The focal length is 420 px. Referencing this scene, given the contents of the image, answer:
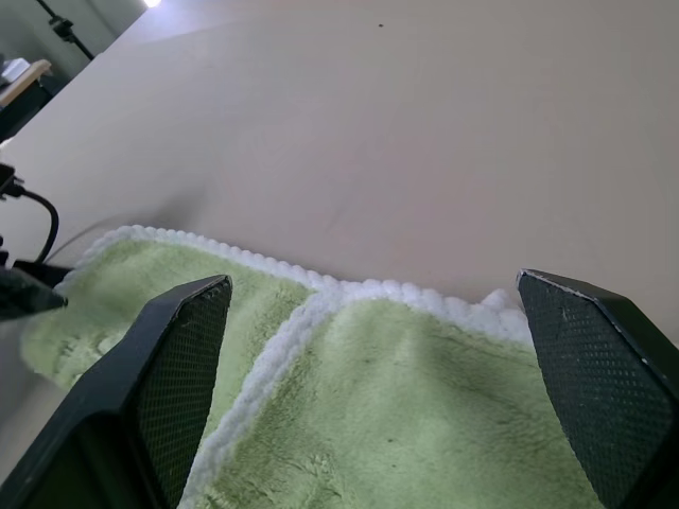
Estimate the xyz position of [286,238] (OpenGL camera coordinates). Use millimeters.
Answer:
(-25, 8, -219)

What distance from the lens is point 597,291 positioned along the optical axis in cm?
7.6

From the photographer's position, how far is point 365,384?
5.46 inches

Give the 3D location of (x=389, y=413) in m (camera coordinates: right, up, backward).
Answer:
(0.017, -0.050, -0.130)

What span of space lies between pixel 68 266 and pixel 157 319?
277 millimetres

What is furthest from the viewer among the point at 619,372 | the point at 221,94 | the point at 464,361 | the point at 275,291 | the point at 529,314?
the point at 221,94

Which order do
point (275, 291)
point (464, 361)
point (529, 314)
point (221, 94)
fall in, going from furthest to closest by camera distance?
point (221, 94) → point (275, 291) → point (464, 361) → point (529, 314)

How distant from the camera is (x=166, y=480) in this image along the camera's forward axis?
0.211ft

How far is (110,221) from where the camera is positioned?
0.32m

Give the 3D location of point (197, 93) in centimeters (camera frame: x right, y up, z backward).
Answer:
(-13.1, 15.4, -39.9)

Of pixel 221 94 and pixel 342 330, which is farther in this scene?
pixel 221 94

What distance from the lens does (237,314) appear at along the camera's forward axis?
0.609 feet

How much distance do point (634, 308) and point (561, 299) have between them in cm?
1.3

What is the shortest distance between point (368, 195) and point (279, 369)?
3.99 inches

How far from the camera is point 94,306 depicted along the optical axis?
0.792 feet

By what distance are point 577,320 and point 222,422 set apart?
4.77 inches

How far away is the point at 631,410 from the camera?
63mm

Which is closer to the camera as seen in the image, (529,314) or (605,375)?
(605,375)

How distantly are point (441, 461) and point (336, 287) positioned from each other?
76mm

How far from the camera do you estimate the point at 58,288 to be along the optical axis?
0.26 metres

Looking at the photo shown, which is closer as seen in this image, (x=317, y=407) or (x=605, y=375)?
(x=605, y=375)

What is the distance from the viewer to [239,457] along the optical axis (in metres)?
0.14

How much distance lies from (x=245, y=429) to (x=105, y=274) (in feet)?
0.53
